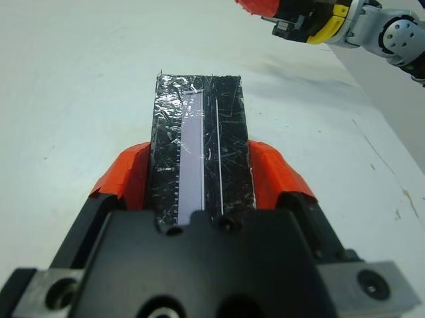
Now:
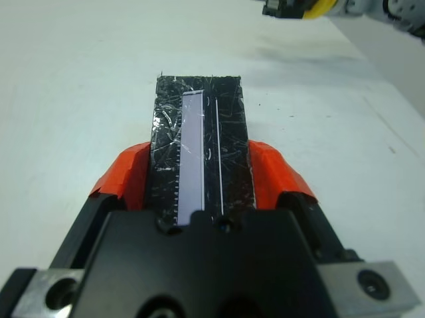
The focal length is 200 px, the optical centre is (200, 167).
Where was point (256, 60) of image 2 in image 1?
[261, 74]
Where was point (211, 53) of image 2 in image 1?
[220, 63]
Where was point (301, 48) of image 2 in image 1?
[302, 69]
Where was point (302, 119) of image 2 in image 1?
[296, 130]
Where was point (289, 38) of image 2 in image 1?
[292, 59]
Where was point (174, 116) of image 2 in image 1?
moved
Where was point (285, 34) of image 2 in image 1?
[289, 55]
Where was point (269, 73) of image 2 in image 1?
[271, 87]
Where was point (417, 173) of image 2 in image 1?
[393, 188]
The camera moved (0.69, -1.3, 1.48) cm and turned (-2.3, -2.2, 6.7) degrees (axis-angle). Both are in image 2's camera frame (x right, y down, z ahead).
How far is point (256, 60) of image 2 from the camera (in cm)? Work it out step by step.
Match in image 1: (261, 74)
Lens distortion: small
Without the rotation = (261, 74) rotated by (2.3, 2.2, -6.7) degrees = (259, 56)
Parallax in y = 56 - 60 = -4 px, too small to triangulate
Depth ≈ 25.4 cm
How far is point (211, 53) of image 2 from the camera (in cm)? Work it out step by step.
Match in image 1: (220, 63)
Lens distortion: small
Without the rotation = (220, 63) rotated by (2.3, 2.2, -6.7) degrees = (215, 50)
Parallax in x = 215 - 211 = 4 px, too small to triangulate
Depth ≈ 26.2 cm
